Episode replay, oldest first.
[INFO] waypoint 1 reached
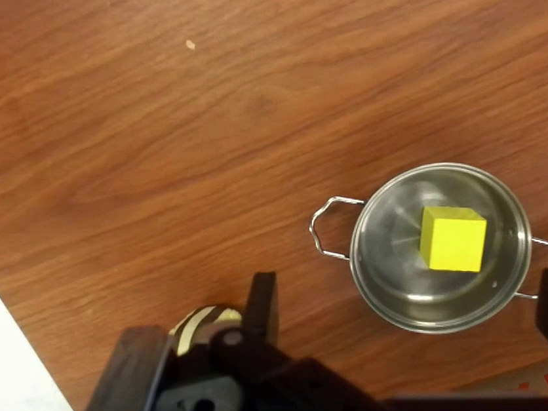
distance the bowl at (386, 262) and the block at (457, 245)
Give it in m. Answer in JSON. {"estimate_m": 0.050}
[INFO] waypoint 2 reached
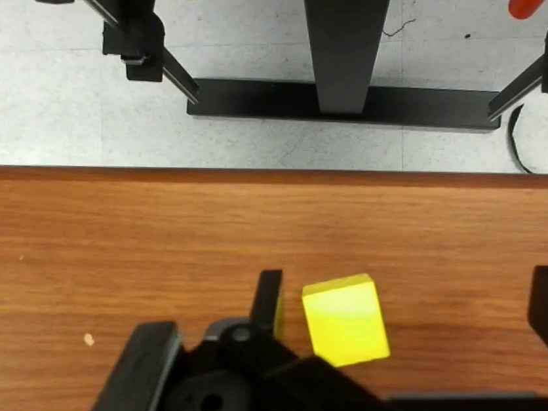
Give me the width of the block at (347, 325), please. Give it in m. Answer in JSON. {"estimate_m": 0.033}
